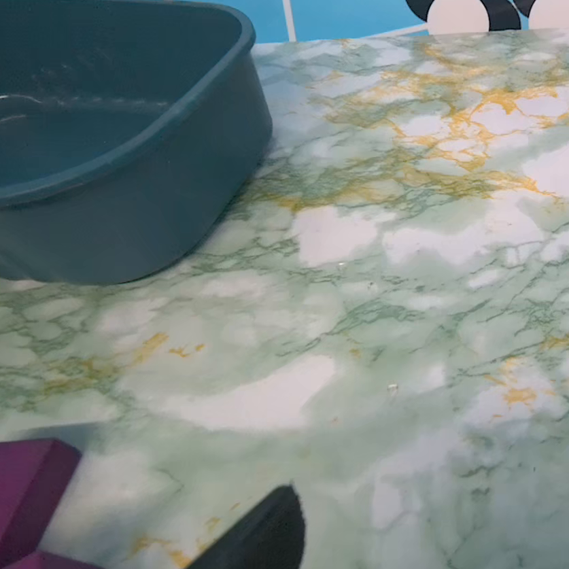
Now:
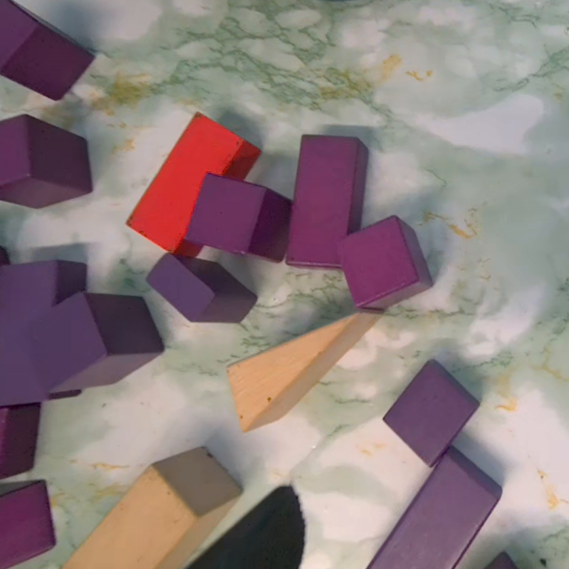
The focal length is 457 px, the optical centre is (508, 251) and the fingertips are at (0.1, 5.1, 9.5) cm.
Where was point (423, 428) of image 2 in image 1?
out of view
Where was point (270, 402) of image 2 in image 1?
out of view
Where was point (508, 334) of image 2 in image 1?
out of view
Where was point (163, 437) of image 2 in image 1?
out of view
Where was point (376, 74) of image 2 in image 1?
[129, 357]
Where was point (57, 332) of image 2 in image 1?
out of view
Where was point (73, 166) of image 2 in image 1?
out of view
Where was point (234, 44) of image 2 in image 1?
out of view
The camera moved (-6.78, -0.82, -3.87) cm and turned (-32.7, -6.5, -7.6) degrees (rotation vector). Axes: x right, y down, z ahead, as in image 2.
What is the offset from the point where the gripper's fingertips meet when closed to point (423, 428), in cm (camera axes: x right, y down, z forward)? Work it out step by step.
In image 1: out of view, so can't triangulate
Estimated depth: about 19.7 cm
Right of the camera: about -3.7 cm
Down from the camera: about 7.2 cm
Offset = (right, down, depth) - fingertips = (-3.7, 7.2, 19.7) - (0.1, 5.1, 9.5) = (-3.8, 2.1, 10.2) cm
Is that point where the fingertips would close? no
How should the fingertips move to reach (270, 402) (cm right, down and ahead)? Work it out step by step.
In image 1: out of view, so can't triangulate
Estimated depth: about 18.5 cm
Right of the camera: about -9.7 cm
Down from the camera: about 5.7 cm
Offset = (right, down, depth) - fingertips = (-9.7, 5.7, 18.5) - (0.1, 5.1, 9.5) = (-9.8, 0.6, 9.0) cm
Is that point where the fingertips would close? no
